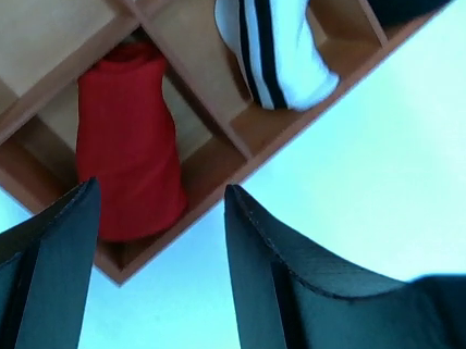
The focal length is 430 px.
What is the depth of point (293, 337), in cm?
6.2
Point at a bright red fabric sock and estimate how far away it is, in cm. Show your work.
Location: (127, 146)
Opposite edges: (77, 150), (174, 135)
Apparent size = sqrt((174 - 77)^2 + (150 - 135)^2) = 98 px
Real size: about 4.5 cm
Depth = focal length * real size / apparent size = 430 * 4.5 / 98 = 19.7 cm
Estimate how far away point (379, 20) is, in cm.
21.0
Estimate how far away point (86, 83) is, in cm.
17.4
